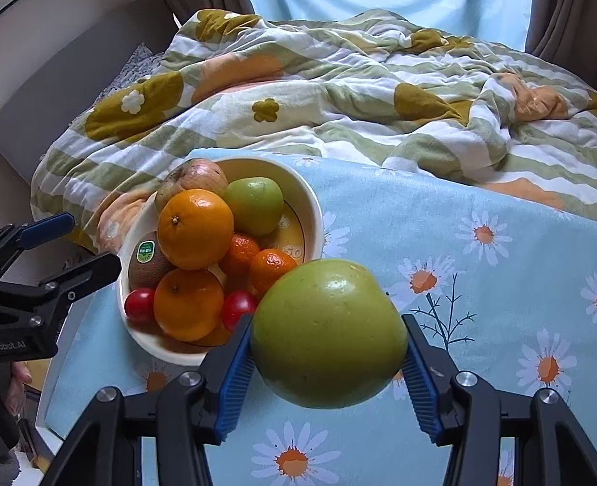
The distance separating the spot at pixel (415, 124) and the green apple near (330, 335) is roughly 59.4 centimeters.
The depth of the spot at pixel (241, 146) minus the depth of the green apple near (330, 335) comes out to 57.3 centimeters.
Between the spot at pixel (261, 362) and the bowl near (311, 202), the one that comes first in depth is the spot at pixel (261, 362).
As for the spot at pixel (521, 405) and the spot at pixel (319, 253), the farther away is the spot at pixel (319, 253).
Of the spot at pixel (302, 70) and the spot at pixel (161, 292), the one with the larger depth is the spot at pixel (302, 70).
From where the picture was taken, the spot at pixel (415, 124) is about 55.5 centimeters away.
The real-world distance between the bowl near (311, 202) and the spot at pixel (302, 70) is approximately 68.0 centimeters.
